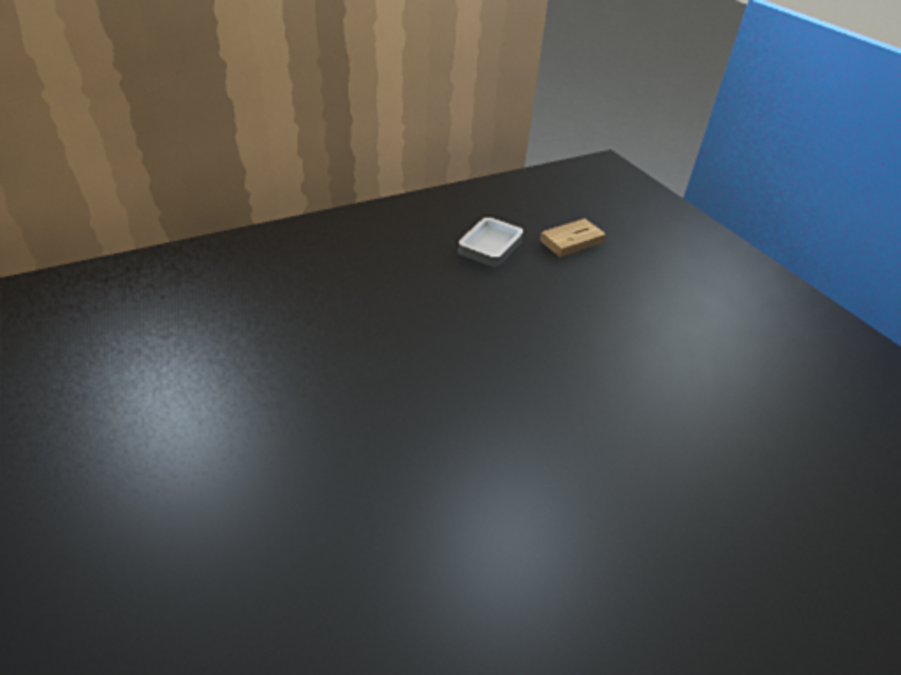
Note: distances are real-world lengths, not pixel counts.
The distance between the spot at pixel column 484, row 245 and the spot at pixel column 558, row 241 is 10.8 centimetres.
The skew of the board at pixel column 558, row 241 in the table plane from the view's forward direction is 56°.
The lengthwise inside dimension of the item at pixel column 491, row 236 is 7.6 centimetres.
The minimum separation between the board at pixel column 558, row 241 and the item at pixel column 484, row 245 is 2.8 centimetres.
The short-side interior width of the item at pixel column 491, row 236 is 5.4 centimetres.
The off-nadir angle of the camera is 48°.
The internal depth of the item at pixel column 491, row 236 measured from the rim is 1.1 centimetres.
